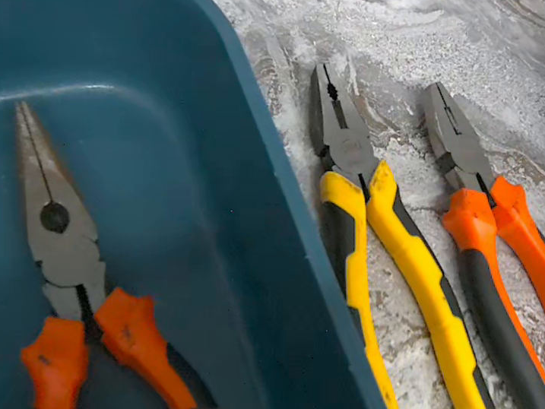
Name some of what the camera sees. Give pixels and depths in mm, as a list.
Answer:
- pliers [543, 265]: 221 mm

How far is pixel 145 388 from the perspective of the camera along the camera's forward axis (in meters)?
0.19

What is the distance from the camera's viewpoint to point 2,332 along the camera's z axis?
0.630 feet

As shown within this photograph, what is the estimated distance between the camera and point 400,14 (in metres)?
0.28

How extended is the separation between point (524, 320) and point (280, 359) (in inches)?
4.71

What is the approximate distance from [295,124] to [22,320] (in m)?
0.12

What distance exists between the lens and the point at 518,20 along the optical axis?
0.30 metres

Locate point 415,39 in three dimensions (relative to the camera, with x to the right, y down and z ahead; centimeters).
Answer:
(8.1, -8.8, 27.4)

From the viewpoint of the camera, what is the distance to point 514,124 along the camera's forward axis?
10.50 inches

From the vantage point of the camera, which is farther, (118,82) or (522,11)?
(522,11)

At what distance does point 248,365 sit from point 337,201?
0.219 feet

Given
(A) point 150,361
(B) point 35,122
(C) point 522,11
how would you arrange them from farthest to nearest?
(C) point 522,11 → (B) point 35,122 → (A) point 150,361

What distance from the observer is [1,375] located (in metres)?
0.19

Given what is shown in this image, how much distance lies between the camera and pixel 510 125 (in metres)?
0.27

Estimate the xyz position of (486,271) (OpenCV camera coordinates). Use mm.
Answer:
(94, 28, 212)

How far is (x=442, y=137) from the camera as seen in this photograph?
0.23 metres

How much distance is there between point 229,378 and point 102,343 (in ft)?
0.14

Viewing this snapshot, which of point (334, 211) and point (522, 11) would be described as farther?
point (522, 11)
